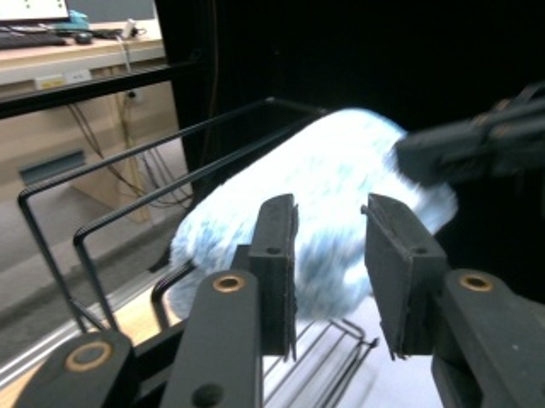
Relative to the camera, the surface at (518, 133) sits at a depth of 16.6 cm.
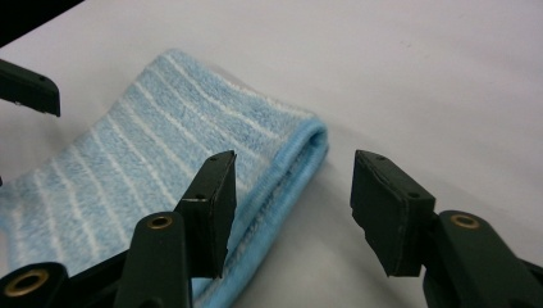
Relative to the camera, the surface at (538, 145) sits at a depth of 12.8 cm.
